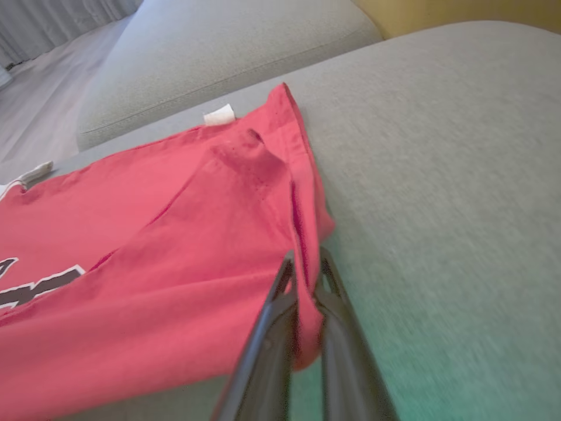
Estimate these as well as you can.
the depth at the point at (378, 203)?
It's 16.3 centimetres away.

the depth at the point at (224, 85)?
It's 46.7 centimetres away.

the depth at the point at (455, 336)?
It's 11.2 centimetres away.

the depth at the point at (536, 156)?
It's 15.7 centimetres away.

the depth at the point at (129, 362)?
It's 12.7 centimetres away.

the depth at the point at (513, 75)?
It's 21.7 centimetres away.

